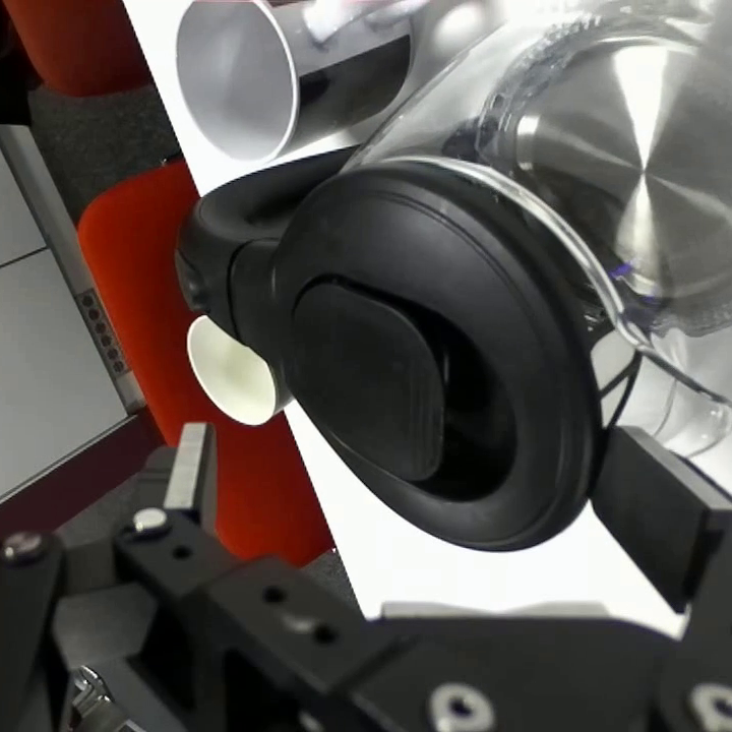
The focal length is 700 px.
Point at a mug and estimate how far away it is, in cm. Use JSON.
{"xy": [294, 67], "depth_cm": 32.3}
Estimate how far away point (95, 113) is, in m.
1.859
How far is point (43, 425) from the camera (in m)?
2.092
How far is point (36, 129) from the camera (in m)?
2.085
